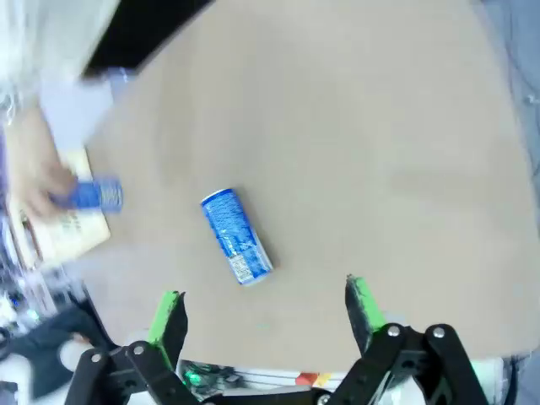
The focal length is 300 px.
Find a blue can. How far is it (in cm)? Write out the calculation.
Pixel: (240, 245)
Endpoints: (214, 192), (258, 279)
Apparent size = sqrt((258 - 214)**2 + (279 - 192)**2) = 97 px
Physical size ~ 13.1 cm
Depth = focal length * physical size / apparent size = 300 * 13.1 / 97 = 40.5 cm
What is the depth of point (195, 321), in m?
0.582
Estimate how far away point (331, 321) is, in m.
0.404
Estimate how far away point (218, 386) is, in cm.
81.7
